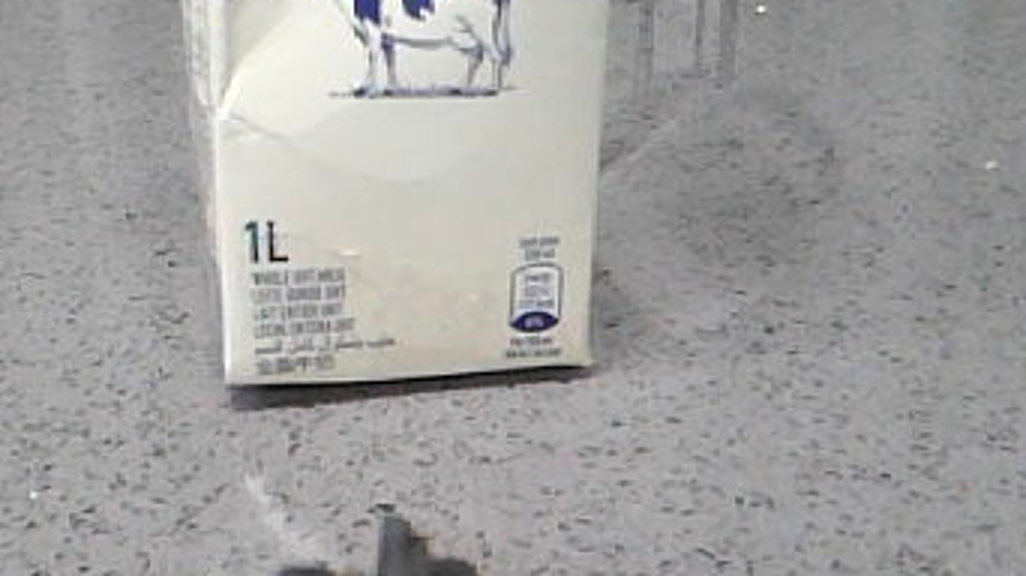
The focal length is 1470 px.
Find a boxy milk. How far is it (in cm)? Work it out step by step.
Pixel: (400, 91)
Opposite edges: (184, 28), (604, 28)
Span in the image = 604 - 184 = 420 px
True span ~ 7.4 cm
Distance from the camera = focal length * true span / span in the image = 1470 * 7.4 / 420 = 25.9 cm
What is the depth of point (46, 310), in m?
0.33
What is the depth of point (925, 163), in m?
0.39
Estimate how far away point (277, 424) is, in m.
0.28
